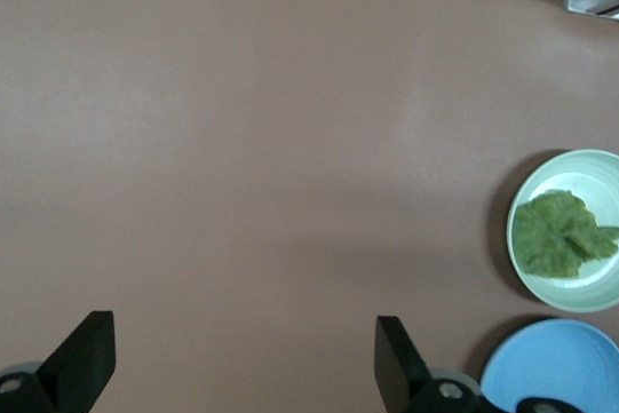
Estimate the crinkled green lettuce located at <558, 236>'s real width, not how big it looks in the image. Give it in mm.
113 mm
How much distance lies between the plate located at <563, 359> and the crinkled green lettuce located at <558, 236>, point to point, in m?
0.160 m
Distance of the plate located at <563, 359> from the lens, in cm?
55.6 cm
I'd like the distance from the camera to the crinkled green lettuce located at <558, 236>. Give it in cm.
54.2 cm
